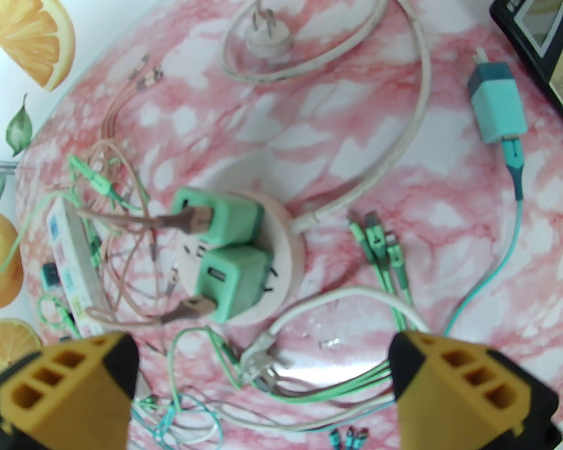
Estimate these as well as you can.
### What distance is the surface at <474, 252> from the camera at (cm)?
Approximately 15.6 cm.

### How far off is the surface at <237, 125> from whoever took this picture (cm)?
Approximately 23.4 cm.

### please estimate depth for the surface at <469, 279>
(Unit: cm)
Approximately 15.8 cm.

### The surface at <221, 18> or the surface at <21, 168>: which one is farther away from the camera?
The surface at <21, 168>.

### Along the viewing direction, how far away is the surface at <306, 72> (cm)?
Approximately 20.1 cm.

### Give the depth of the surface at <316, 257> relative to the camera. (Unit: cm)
Approximately 20.8 cm.

